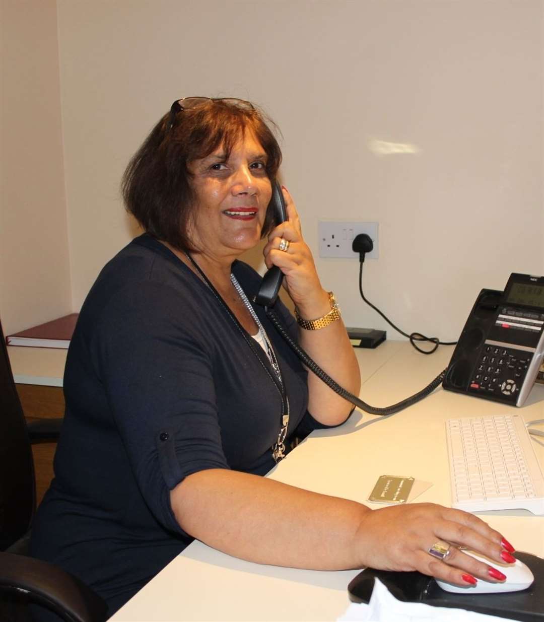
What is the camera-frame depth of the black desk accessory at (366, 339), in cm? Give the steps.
Edge pixels: (348, 335), (386, 338)
Real span across the view: about 10.6 cm
Span in pixels = sqrt((386 - 348)^2 + (338 - 335)^2) = 38 px
Focal length: about 750 px
Distance = focal length * real span / span in pixels = 750 * 10.6 / 38 = 209.2 cm
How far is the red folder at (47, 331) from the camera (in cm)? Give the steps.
Edge pixels: (7, 345), (77, 319)
Real span across the view: about 20.8 cm
Span in pixels = sqrt((77 - 7)^2 + (345 - 319)^2) = 75 px
Distance = focal length * real span / span in pixels = 750 * 20.8 / 75 = 208.0 cm
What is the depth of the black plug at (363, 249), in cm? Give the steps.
Edge pixels: (362, 233), (362, 263)
Real span across the view: about 8.2 cm
Span in pixels = 263 - 233 = 30 px
Distance = focal length * real span / span in pixels = 750 * 8.2 / 30 = 205.0 cm
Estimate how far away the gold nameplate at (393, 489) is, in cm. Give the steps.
Edge pixels: (368, 500), (414, 479)
Real span across the view: about 7.5 cm
Span in pixels = sqrt((414 - 368)^2 + (500 - 479)^2) = 51 px
Distance = focal length * real span / span in pixels = 750 * 7.5 / 51 = 110.3 cm
